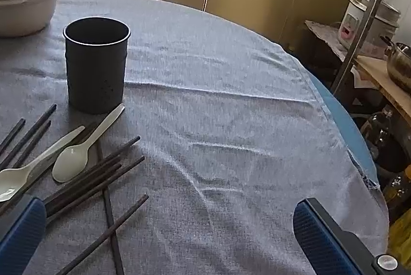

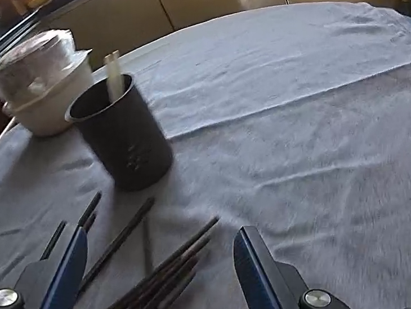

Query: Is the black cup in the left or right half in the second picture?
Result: left
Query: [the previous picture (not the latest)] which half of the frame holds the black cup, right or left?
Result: left
